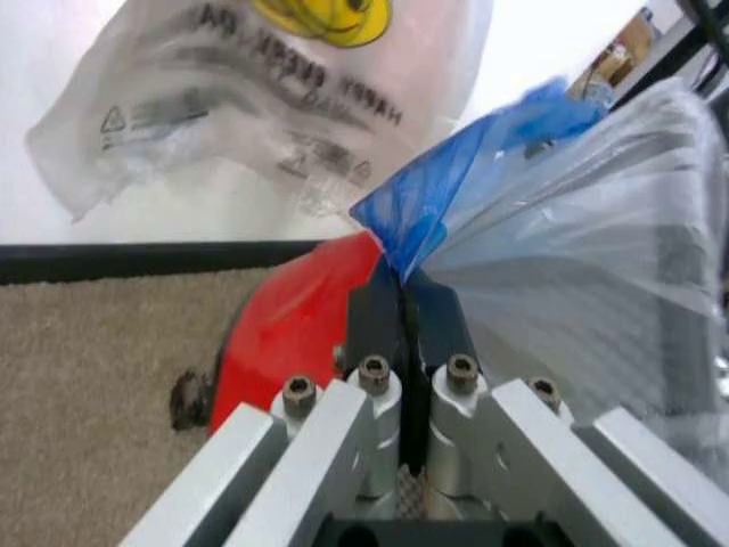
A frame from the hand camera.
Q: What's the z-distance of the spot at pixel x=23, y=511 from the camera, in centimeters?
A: Roughly 34.6 cm from the viewpoint.
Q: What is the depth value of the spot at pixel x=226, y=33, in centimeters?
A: 30.3 cm, roughly.
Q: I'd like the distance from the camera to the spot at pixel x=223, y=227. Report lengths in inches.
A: That's 19.5 in.
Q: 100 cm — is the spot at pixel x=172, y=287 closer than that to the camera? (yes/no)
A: Yes
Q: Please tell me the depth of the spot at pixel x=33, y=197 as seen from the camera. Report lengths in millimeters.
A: Depth: 348 mm.
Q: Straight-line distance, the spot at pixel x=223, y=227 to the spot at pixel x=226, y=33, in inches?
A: Estimated: 9.1 in.
